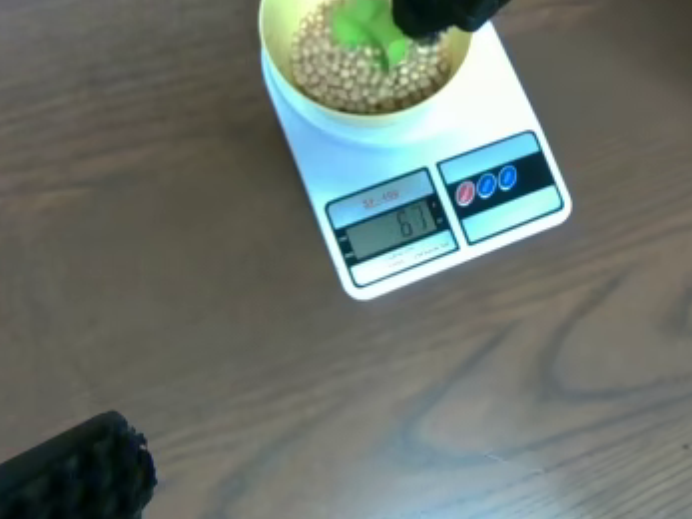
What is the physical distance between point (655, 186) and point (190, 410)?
1.057 feet

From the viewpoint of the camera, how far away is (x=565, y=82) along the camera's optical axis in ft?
1.394

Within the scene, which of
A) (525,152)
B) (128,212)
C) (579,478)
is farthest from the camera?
(128,212)

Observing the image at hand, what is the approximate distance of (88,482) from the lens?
0.290 feet

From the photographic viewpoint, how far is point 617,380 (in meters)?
0.381

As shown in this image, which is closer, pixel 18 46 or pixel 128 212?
pixel 128 212

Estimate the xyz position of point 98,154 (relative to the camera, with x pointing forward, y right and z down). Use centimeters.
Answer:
(43.3, -15.1, -6.6)

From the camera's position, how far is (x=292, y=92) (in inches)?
13.97

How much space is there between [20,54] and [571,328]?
393 millimetres

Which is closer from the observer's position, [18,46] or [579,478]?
[579,478]

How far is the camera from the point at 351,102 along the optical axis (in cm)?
37.8

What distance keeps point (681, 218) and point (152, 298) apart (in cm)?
33.7

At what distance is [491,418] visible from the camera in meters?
0.382

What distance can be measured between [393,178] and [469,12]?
0.183 meters

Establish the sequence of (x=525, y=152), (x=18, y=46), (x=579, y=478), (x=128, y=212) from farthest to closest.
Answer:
(x=18, y=46) > (x=128, y=212) > (x=525, y=152) > (x=579, y=478)

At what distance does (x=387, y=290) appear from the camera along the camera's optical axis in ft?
1.284

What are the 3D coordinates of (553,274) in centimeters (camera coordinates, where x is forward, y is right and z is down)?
(39.7, 13.1, 1.0)

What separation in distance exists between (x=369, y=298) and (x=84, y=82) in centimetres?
23.2

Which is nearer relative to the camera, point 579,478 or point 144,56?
point 579,478

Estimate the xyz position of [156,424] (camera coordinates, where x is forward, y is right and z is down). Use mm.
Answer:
(395, -105, 93)

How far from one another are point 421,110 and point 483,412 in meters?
0.180

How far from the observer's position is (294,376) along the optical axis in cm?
39.5

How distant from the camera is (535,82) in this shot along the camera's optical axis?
16.78 inches
